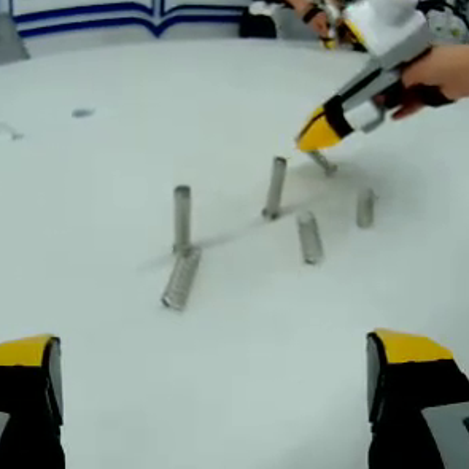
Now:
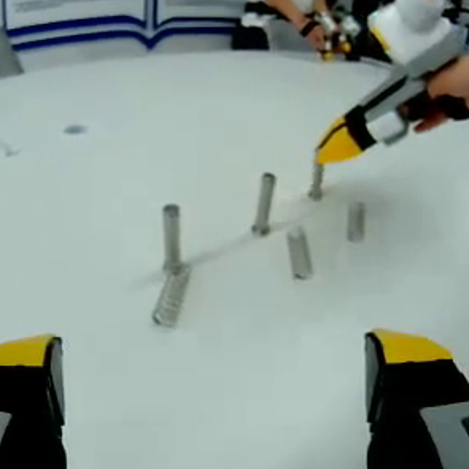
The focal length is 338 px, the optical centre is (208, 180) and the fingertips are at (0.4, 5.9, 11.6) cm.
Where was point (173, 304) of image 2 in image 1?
[183, 287]
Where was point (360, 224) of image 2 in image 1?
[369, 211]
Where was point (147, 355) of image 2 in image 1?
[153, 340]
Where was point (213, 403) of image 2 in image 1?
[221, 389]
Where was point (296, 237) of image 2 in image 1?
[306, 222]
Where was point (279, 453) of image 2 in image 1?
[282, 444]
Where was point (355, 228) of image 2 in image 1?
[364, 214]
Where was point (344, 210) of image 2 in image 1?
[353, 196]
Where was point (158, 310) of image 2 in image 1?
[167, 293]
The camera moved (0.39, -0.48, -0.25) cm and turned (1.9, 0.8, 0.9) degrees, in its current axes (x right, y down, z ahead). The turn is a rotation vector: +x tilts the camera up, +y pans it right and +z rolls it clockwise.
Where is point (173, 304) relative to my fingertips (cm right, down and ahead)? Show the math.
Same point in image 1: (183, 287)
Lens distortion: small
With the camera's turn undone = (183, 287) rotated by (-1.9, -0.8, -0.9) degrees = (180, 300)
Shift in x = 180 − 173 = 7 px, too small to triangulate
Depth ≈ 22.6 cm
Right of the camera ≈ -2.4 cm
Down from the camera ≈ 8.7 cm
Offset = (right, down, depth) − fingertips = (-2.4, 8.7, 22.6) − (0.4, 5.9, 11.6) = (-2.8, 2.8, 11.0) cm
If I closed now, would that point be between the fingertips? no
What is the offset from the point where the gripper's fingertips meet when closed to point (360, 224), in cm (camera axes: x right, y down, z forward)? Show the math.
Same point in image 1: (369, 211)
Lens distortion: too large to triangulate
Depth ≈ 30.4 cm
Right of the camera ≈ 14.8 cm
Down from the camera ≈ 4.4 cm
Offset = (right, down, depth) − fingertips = (14.8, 4.4, 30.4) − (0.4, 5.9, 11.6) = (14.4, -1.5, 18.8) cm
If I closed now, would that point be between the fingertips? no
